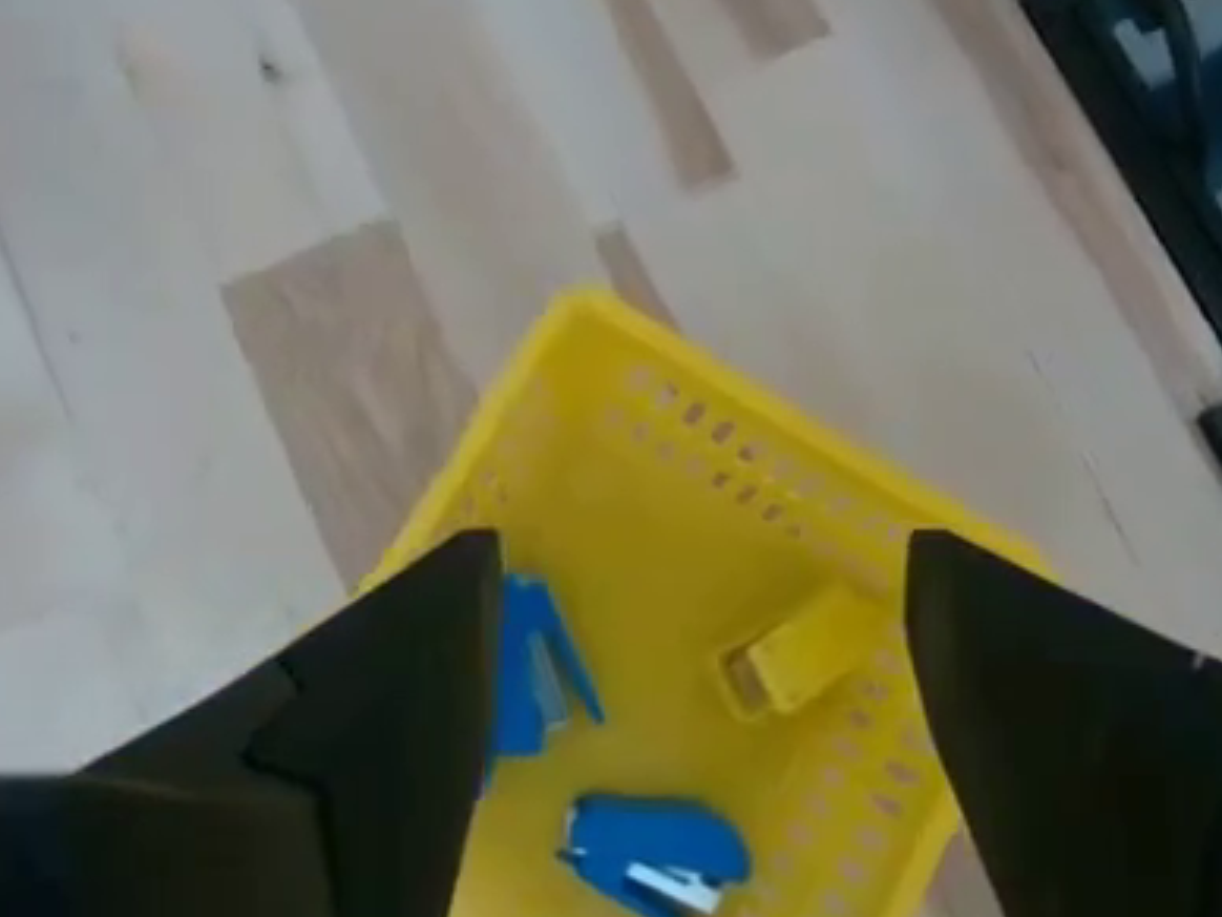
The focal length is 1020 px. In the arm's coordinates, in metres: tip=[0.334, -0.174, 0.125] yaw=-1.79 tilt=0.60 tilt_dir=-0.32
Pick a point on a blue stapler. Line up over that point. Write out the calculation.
Blue stapler: at (656, 852)
Spot straight below the gripper: (624, 615)
Offset right in the picture ≈ 0.006 m
Offset up in the picture ≈ -0.050 m
Picture right, in the arm's axes = (cos(yaw), sin(yaw)) = (cos(-1.79), sin(-1.79)) = (-0.217, -0.976)
Picture up, in the arm's axes = (-sin(yaw), cos(yaw)) = (0.976, -0.217)
Move = offset right × picture right + offset up × picture up = 0.006 × (-0.217, -0.976) + (-0.050) × (0.976, -0.217) = (-0.050, 0.005) m
Goal = tip + move = (0.334, -0.174) + (-0.050, 0.005) = (0.284, -0.169) m
Length of the move = √((-0.050)² + 0.005²) = 0.050 m
Lined up before the move (within 0.02 m)? 0.050 ≥ 0.02, so no
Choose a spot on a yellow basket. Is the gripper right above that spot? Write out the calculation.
Yellow basket: at (669, 496)
Spot straight below the gripper: (624, 615)
Offset right in the picture ≈ 0.011 m
Offset up in the picture ≈ 0.028 m
Picture right, in the arm's axes = (cos(yaw), sin(yaw)) = (cos(-1.79), sin(-1.79)) = (-0.217, -0.976)
Picture up, in the arm's axes = (-sin(yaw), cos(yaw)) = (0.976, -0.217)
Move = offset right × picture right + offset up × picture up = 0.011 × (-0.217, -0.976) + 0.028 × (0.976, -0.217) = (0.025, -0.017) m
Goal = tip + move = (0.334, -0.174) + (0.025, -0.017) = (0.359, -0.191) m
Length of the move = √(0.025² + (-0.017)²) = 0.030 m
Lined up (within 0.02 m)? 0.030 ≥ 0.02, so no
